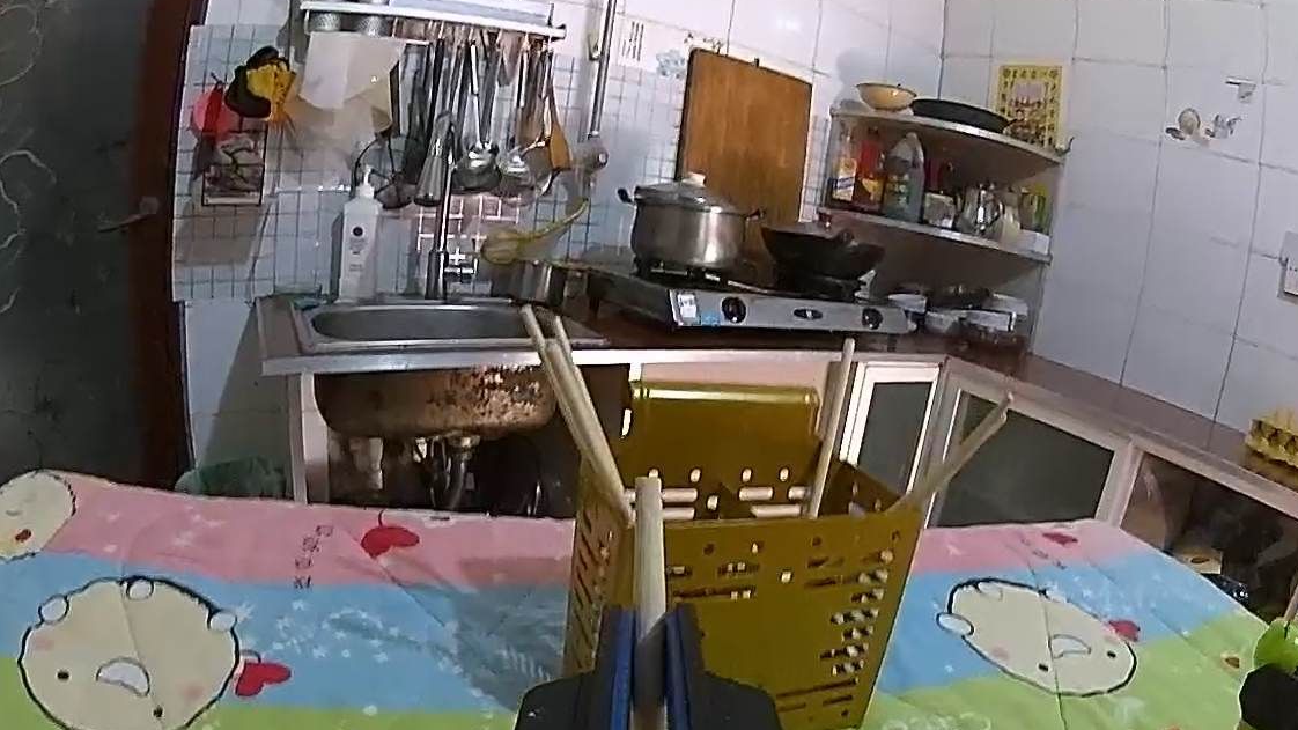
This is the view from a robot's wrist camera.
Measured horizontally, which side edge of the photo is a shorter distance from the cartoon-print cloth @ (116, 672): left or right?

Left

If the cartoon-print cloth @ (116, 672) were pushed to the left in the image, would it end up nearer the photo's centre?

No

